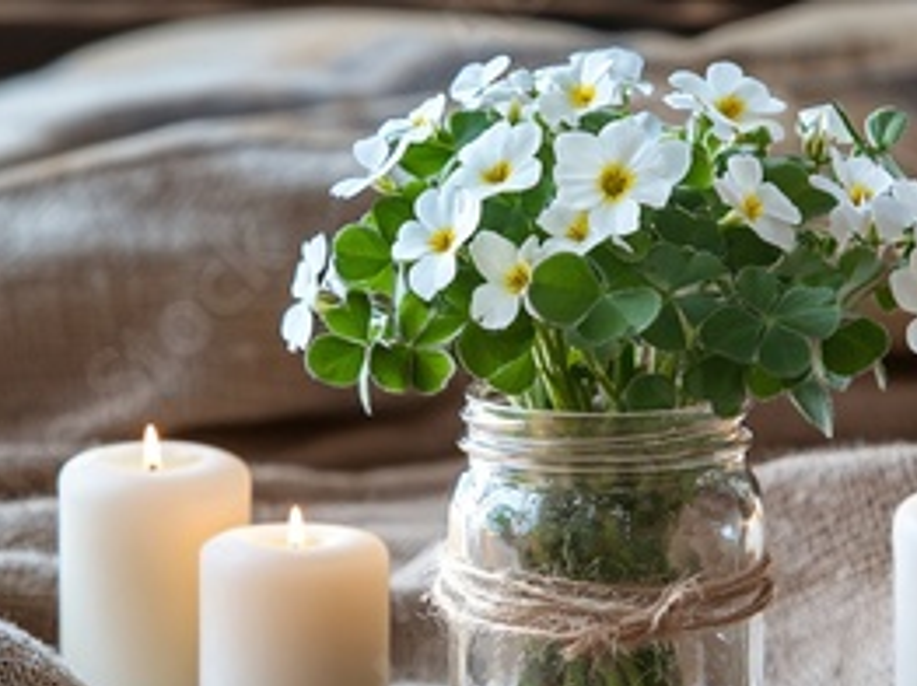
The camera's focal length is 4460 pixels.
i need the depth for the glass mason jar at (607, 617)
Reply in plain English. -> Seen from the camera, the glass mason jar at (607, 617) lies at a depth of 134 centimeters.
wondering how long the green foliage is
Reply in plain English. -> From one end to the other, the green foliage is roughly 18 centimeters.
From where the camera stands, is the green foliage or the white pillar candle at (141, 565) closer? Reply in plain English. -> In this photo, of the green foliage and the white pillar candle at (141, 565), the one closer to the camera is the green foliage.
